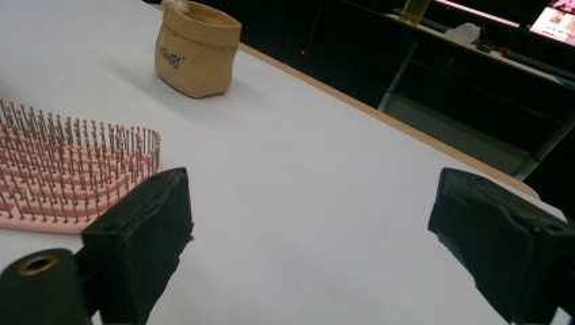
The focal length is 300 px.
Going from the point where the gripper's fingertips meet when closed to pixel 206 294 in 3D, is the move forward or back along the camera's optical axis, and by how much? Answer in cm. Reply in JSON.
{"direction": "forward", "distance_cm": 3.5}

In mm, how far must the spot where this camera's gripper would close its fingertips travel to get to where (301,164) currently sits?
154

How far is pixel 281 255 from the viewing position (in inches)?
7.10

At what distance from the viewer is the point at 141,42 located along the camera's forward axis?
0.390m

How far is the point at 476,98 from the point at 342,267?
1.669 metres

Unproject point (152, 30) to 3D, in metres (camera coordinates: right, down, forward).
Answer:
(-0.202, -0.201, 0.442)

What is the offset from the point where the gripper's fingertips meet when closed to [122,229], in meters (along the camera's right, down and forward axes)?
(-0.042, 0.005, -0.053)

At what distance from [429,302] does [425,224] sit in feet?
0.260

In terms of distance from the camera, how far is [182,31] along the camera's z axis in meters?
0.272

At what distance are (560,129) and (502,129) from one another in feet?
0.719

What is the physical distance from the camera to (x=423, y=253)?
218 millimetres

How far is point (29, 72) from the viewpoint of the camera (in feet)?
0.846

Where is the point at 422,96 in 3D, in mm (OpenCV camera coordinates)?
(756, -370, 1624)

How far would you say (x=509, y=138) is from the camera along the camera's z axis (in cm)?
145.7

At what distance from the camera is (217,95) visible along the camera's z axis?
0.328m

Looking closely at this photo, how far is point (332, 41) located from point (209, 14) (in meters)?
1.624

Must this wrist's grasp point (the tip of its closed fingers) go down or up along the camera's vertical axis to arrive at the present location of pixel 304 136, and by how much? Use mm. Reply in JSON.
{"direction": "up", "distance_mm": 37}

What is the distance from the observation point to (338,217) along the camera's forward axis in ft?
0.732

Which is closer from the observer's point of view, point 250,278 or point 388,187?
point 250,278

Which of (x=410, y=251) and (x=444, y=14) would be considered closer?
(x=410, y=251)

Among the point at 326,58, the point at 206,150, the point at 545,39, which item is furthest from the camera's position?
the point at 326,58

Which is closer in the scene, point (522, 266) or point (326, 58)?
point (522, 266)

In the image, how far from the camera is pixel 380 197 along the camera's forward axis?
262 millimetres

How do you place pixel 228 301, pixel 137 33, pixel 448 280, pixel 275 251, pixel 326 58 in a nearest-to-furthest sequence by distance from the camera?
pixel 228 301
pixel 275 251
pixel 448 280
pixel 137 33
pixel 326 58

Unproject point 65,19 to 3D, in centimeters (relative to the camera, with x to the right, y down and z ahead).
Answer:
(-28.4, -18.6, 37.7)

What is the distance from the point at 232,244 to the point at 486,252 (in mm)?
134

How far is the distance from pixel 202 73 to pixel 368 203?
0.659 feet
